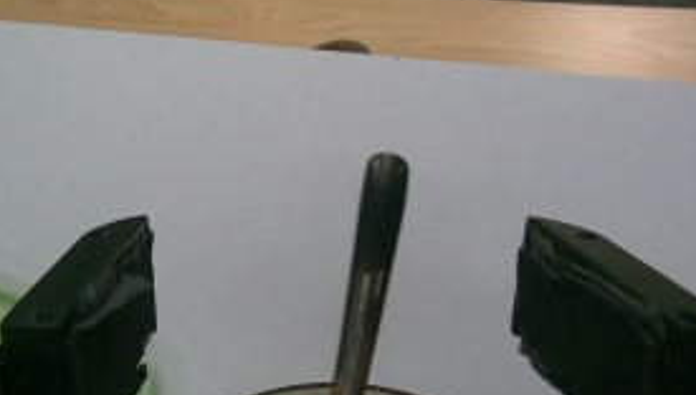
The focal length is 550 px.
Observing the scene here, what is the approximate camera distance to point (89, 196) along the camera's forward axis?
31.5cm

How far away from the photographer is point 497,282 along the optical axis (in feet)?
0.827

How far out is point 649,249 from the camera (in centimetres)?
25.5

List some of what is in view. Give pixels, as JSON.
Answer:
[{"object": "metal handle", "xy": [358, 338]}]

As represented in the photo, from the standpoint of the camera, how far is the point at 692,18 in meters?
0.377

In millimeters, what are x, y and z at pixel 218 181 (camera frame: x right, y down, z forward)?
(-74, -9, 311)

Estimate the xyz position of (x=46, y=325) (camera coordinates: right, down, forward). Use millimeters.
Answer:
(-36, 15, 62)

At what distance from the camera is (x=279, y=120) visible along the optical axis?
1.104 feet

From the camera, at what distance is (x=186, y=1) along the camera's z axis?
0.482m

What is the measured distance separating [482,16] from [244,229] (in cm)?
24.0

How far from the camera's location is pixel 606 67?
0.358 metres

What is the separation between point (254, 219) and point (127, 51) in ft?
0.678

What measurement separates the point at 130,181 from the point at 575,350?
0.945 ft

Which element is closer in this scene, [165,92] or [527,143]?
[527,143]

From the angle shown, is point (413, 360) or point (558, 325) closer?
point (558, 325)

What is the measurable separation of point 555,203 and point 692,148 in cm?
7.4

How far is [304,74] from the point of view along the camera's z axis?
0.361 meters

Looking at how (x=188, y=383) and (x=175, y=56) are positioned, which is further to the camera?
(x=175, y=56)
